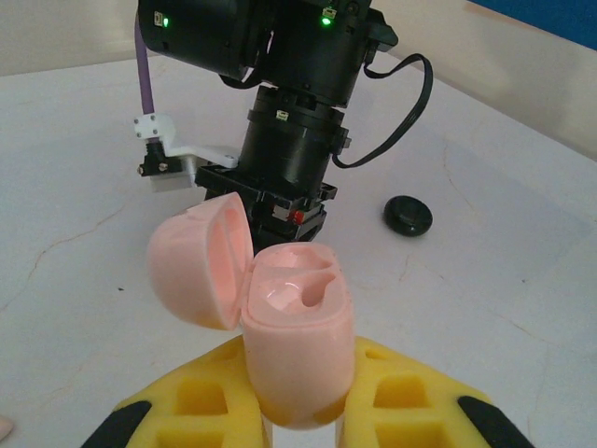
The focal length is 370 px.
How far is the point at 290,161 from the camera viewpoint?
0.217m

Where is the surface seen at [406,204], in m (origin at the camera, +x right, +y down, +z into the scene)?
(0.109, -0.019, 0.374)

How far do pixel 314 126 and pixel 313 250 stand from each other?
144 mm

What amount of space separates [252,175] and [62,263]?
0.168 m

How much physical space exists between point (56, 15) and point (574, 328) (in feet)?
2.198

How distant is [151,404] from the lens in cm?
6.3

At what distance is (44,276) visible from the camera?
0.863 ft

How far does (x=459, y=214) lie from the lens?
0.412m

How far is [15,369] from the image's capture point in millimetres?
218

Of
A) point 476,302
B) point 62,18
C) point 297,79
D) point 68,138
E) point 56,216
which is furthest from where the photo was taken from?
point 62,18

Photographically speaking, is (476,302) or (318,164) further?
(476,302)

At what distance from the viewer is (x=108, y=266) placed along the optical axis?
27.9cm

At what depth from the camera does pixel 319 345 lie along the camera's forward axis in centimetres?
6.0

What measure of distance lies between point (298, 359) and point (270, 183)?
167 mm

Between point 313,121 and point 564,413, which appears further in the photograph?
point 564,413

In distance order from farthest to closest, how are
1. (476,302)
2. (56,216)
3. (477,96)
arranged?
1. (477,96)
2. (476,302)
3. (56,216)

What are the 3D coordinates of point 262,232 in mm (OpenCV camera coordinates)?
(-22, 6, 218)

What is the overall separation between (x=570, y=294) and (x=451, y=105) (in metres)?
0.383

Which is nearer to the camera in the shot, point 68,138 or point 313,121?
point 313,121

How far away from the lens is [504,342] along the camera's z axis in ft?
0.983

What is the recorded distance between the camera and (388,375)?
69 millimetres

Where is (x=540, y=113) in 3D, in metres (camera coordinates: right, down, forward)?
(0.435, -0.198, 0.653)

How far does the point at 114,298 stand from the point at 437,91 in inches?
24.52
